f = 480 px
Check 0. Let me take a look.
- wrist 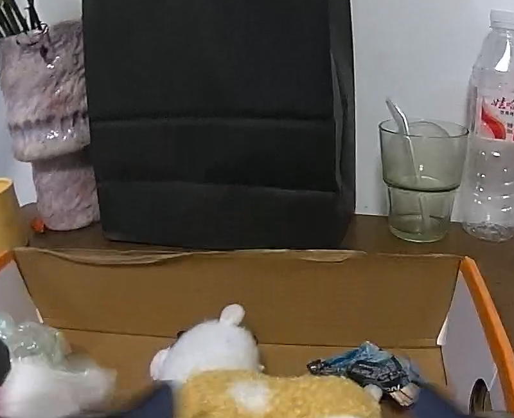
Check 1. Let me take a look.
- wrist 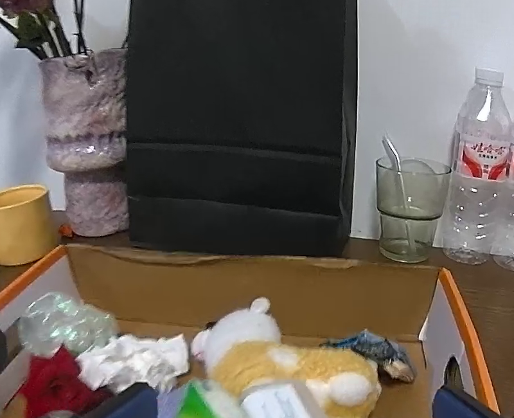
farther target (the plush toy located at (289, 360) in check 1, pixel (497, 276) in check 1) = pixel (497, 276) in check 1
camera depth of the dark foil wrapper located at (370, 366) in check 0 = 22.8 cm
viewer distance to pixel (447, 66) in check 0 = 44.1 cm
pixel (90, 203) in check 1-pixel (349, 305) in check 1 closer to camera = pixel (349, 305) in check 1
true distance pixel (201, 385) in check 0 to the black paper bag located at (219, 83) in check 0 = 27.9 cm
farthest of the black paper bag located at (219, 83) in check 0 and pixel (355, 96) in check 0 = pixel (355, 96) in check 0
